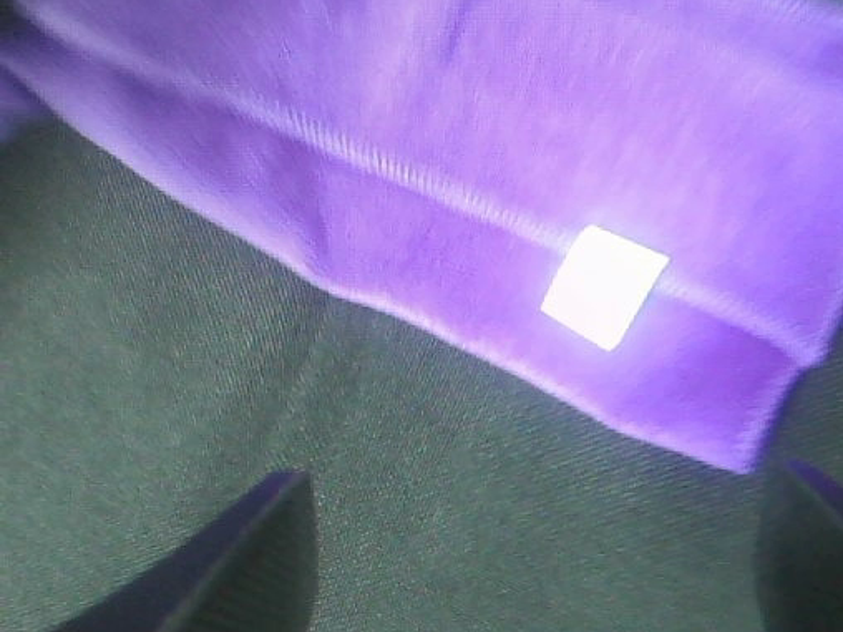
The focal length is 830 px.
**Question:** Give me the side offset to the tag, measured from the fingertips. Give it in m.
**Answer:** 0.025 right

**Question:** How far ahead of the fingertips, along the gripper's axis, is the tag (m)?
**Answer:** 0.135

